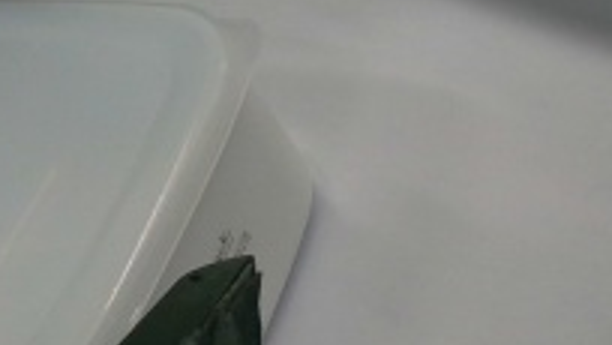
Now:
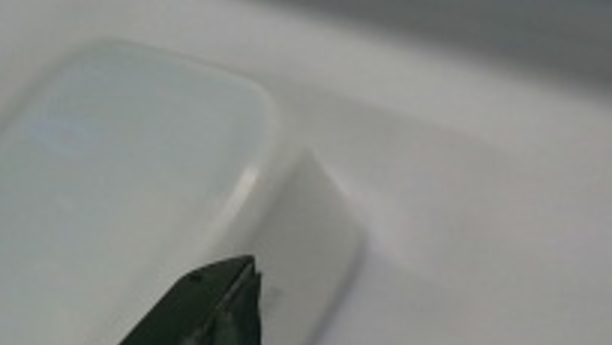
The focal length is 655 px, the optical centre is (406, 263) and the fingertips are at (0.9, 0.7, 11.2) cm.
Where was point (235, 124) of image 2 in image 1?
[182, 67]
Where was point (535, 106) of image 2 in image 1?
[516, 56]
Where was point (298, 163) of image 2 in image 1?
[248, 112]
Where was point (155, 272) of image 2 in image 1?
[98, 240]
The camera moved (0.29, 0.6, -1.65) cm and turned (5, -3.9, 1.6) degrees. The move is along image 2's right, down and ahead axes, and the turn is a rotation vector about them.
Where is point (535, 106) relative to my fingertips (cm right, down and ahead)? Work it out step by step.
Same point in image 1: (516, 56)
Lens distortion: small
With the camera's turn undone = (516, 56) rotated by (-5, 3.9, -1.6) degrees = (554, 111)
Disparity in x = 554 - 535 = 19 px
Pixels from centre = 554 - 406 = 148 px
Depth = (focal length · move right - pixels from centre · move ahead) / disparity = (655 · 0.29 - 148 · (-1.65)) / 19 = (189.95 - (-244.2)) / 19 = 434.15 / 19 = 22.8 cm
Right of the camera = (x - centre x) · depth / focal length = (535 - 406) · 22.8 / 655 = 4.5 cm
Down from the camera = (y - centre y) · depth / focal length = (106 - 263) · 22.8 / 655 = -5.5 cm
From the fingertips = (right, down, depth) - fingertips = (4.5, -5.5, 22.8) - (0.9, 0.7, 11.2) = (3.6, -6.2, 11.6) cm
Is that point where the fingertips would close? no
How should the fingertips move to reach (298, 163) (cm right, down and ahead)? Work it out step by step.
Same point in image 1: (248, 112)
Lens distortion: small
With the camera's turn undone = (248, 112) rotated by (-5, 3.9, -1.6) degrees = (293, 177)
Disparity in y = 177 - 163 = 14 px
Pixels from centre = 177 - 263 = -86 px
Depth = (focal length · move down - pixels from centre · move ahead) / disparity = (655 · 0.6 - (-86) · (-1.65)) / 14 = (393 - 141.9) / 14 = 251.1 / 14 = 17.9 cm
Right of the camera = (x - centre x) · depth / focal length = (298 - 406) · 17.9 / 655 = -3.0 cm
Down from the camera = (y - centre y) · depth / focal length = (163 - 263) · 17.9 / 655 = -2.7 cm
From the fingertips = (right, down, depth) - fingertips = (-3.0, -2.7, 17.9) - (0.9, 0.7, 11.2) = (-3.9, -3.4, 6.7) cm
Is that point where the fingertips would close? no
